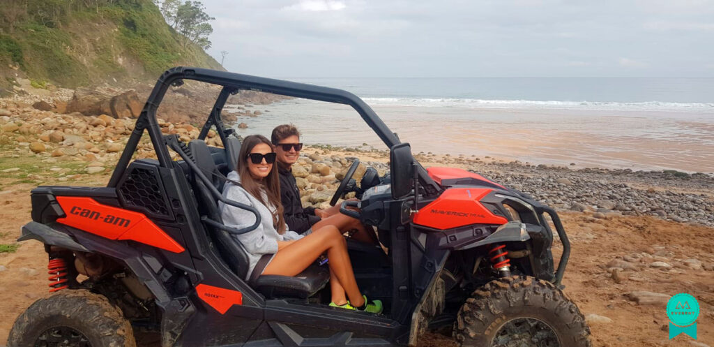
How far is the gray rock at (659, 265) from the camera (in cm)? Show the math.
Endpoints: (650, 263), (672, 266)
Physical span ≈ 24.9 cm
Apparent span = sqrt((672 - 650)^2 + (266 - 263)^2) = 22 px
Focal length ≈ 480 px
Depth = focal length * physical span / apparent span = 480 * 24.9 / 22 = 543.3 cm
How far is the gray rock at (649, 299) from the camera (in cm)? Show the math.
Endpoints: (627, 295), (669, 298)
Physical span ≈ 39.0 cm
Apparent span = sqrt((669 - 627)^2 + (298 - 295)^2) = 42 px
Depth = focal length * physical span / apparent span = 480 * 39.0 / 42 = 445.7 cm
